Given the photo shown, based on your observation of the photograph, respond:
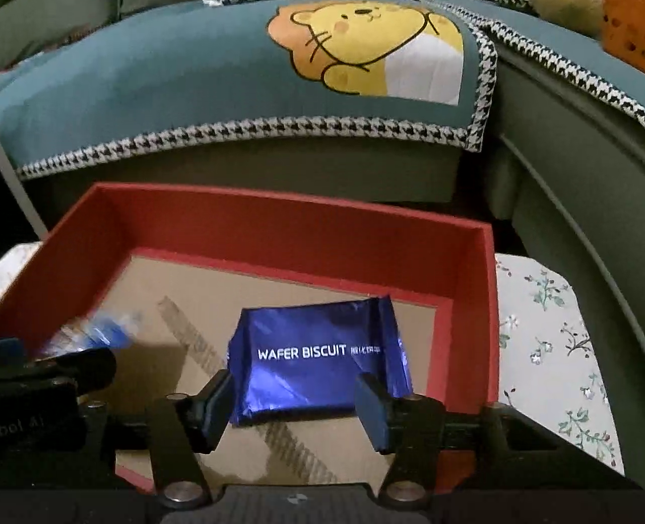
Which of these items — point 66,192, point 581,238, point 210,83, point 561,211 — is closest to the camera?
point 581,238

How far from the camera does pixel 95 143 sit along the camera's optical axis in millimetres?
414

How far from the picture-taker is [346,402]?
19.2 centimetres

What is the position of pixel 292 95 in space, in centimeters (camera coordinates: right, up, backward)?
(-3.3, 19.5, -41.1)

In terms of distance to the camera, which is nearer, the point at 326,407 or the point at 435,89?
the point at 326,407

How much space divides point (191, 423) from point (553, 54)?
0.455 m

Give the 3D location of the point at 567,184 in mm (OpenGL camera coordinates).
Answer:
(256, 86, -328)

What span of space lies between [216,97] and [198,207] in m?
0.231

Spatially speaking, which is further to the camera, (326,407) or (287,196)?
(287,196)

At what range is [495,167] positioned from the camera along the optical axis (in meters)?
0.504

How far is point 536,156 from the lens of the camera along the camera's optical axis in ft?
1.241

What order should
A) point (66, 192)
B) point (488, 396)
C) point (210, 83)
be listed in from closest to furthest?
point (488, 396), point (210, 83), point (66, 192)

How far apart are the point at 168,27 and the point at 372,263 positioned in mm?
423

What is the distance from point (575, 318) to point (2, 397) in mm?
322

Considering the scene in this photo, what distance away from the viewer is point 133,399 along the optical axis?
0.200 m

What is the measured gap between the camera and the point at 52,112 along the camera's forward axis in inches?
15.23

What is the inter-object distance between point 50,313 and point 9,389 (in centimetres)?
18.6

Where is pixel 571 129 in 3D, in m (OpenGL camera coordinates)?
(0.251, 0.138, -0.302)

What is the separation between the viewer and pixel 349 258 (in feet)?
0.802

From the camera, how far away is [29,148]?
41.3 cm

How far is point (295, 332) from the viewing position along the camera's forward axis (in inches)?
8.61

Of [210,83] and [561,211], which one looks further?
[210,83]

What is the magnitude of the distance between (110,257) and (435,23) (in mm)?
432
